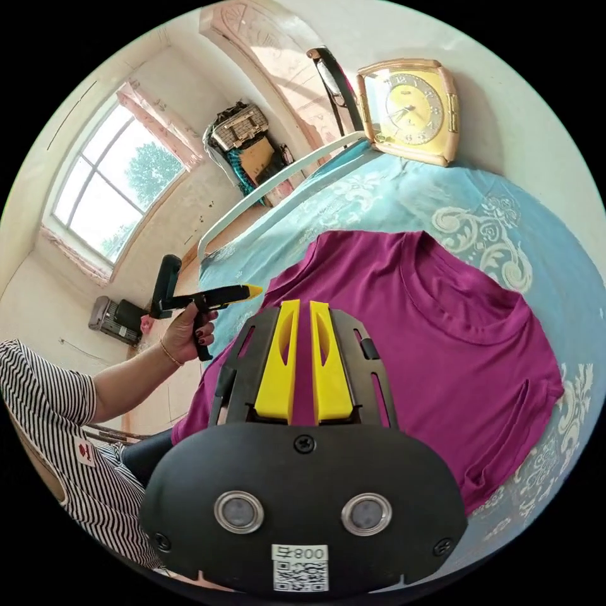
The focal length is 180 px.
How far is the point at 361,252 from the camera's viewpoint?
0.290 meters

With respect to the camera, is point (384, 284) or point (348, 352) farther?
point (384, 284)

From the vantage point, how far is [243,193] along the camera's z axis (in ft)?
5.915

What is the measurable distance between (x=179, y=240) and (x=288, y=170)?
229.8 centimetres

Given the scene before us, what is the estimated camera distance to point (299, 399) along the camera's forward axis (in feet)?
0.752

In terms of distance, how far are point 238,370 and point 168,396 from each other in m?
2.014

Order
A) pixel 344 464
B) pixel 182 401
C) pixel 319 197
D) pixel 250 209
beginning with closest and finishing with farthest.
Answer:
1. pixel 344 464
2. pixel 319 197
3. pixel 182 401
4. pixel 250 209

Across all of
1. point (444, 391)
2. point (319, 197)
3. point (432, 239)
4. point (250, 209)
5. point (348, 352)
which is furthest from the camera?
point (250, 209)

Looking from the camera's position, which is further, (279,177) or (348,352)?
(279,177)

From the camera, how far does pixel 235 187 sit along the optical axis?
1.824 metres

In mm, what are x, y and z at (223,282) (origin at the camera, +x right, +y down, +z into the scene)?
(-240, -76, 490)

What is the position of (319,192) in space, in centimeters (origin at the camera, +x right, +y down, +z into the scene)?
(4.6, -35.8, 48.3)

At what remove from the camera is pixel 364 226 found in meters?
0.346

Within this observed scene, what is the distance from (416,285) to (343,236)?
0.162 metres

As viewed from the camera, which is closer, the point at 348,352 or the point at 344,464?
the point at 344,464

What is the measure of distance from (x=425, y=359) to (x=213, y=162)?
97.74 inches

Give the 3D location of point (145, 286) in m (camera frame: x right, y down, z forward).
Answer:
(-2.539, -0.342, 2.145)

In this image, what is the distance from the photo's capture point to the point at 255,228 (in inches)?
21.64

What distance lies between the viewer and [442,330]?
18.5cm

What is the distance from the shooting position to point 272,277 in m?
0.401

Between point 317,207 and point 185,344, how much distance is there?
0.464 metres

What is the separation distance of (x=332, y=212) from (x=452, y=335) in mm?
386

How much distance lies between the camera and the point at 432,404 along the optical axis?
0.155m
